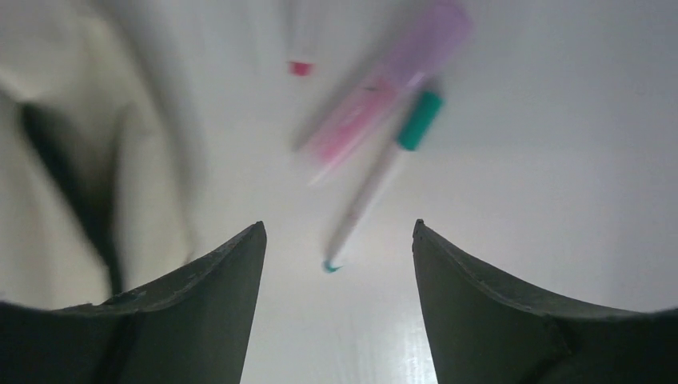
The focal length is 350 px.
How far does the camera sit from pixel (538, 195)?
Answer:
It's 19.1 cm away.
Where in the image can you see the blurred pink-lilac marker? Not visible? Then just say "NOT_FOUND".
Answer:
(384, 88)
Need depth of pixel (117, 214) from the camera.
Answer:
21.1 cm from the camera.
